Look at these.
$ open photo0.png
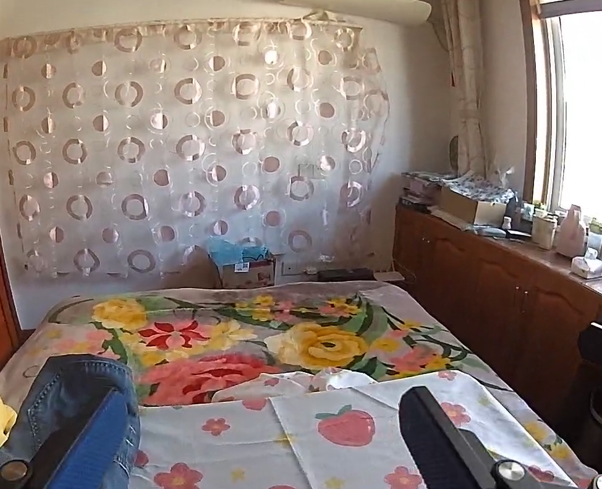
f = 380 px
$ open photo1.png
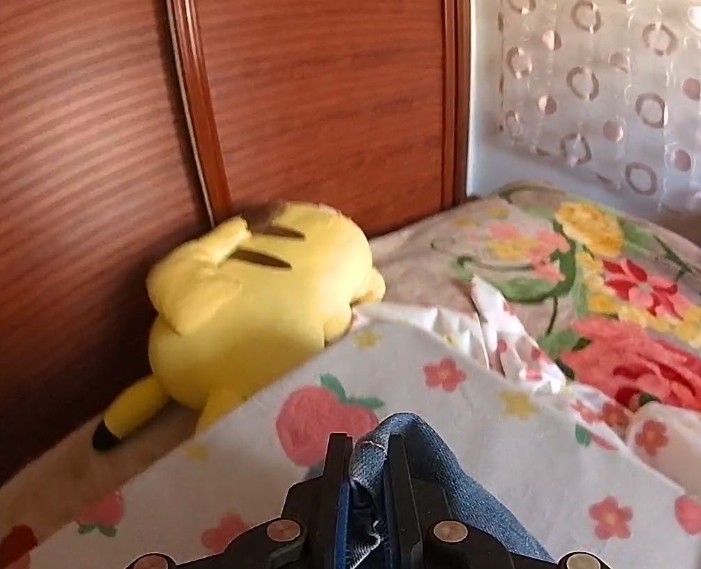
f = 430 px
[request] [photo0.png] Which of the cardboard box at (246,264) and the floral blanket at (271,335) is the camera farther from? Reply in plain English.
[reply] I'd go with the cardboard box.
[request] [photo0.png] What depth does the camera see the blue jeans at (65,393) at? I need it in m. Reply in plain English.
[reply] It's about 0.38m away.
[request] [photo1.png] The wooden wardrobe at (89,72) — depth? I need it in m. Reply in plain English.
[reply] Roughly 0.53m from the viewpoint.
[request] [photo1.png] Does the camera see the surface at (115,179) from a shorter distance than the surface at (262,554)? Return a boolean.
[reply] False
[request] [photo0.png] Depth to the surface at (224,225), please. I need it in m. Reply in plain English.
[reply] 2.18m or so.
